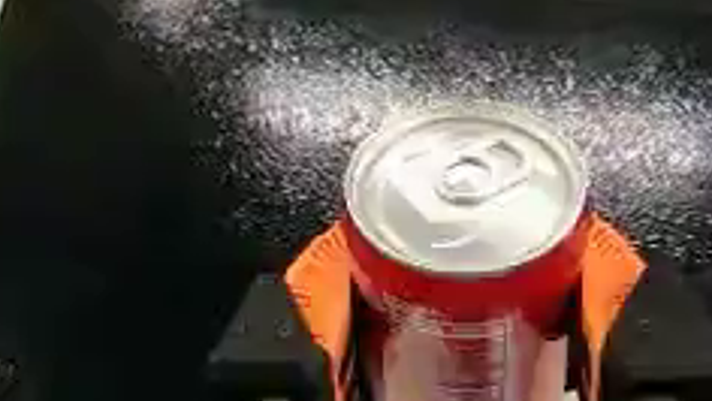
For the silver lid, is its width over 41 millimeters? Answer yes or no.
yes
